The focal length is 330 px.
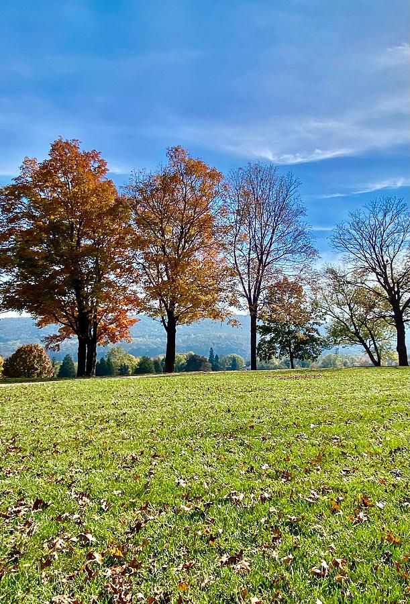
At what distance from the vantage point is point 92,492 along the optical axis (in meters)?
5.05

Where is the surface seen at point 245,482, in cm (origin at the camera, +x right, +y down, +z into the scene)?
(66, 290, 523)

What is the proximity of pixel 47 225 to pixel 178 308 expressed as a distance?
386 inches

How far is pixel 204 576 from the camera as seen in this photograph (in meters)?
3.31

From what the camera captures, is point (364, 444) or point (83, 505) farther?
point (364, 444)

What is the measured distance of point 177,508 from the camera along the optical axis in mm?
4566

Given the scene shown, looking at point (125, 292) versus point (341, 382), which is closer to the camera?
point (341, 382)

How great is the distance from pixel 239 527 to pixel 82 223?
20.9 metres

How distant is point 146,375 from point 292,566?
61.2 ft

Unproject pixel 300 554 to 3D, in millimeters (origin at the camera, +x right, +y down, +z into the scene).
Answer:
(1050, 2775, 3584)

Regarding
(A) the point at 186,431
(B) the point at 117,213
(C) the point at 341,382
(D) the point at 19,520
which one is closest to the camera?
(D) the point at 19,520

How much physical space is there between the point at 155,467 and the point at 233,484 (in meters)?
1.52

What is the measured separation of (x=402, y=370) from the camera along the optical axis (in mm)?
20672

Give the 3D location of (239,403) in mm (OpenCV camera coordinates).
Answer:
(1129, 3288, 10523)

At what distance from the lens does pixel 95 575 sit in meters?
3.38

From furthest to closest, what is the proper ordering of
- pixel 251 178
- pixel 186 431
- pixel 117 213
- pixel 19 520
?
pixel 251 178 → pixel 117 213 → pixel 186 431 → pixel 19 520

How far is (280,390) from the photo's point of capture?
12703mm

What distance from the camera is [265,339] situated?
40.3 meters

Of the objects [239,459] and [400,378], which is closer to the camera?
[239,459]

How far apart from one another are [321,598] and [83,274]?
19946 mm

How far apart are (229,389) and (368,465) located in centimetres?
797

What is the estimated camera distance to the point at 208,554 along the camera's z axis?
11.9 feet

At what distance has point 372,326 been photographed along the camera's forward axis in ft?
129
